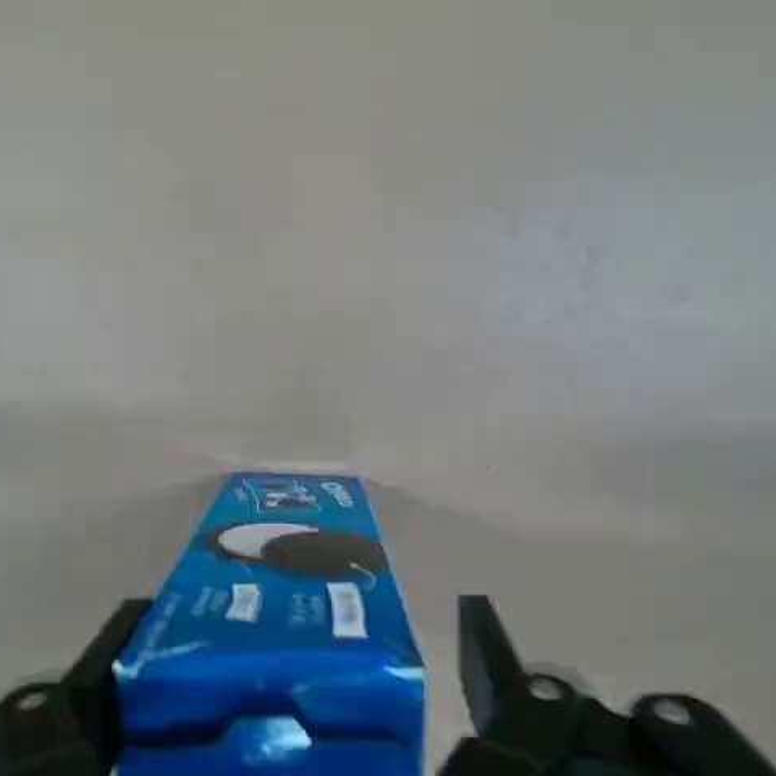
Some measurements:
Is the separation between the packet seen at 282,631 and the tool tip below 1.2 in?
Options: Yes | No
Yes
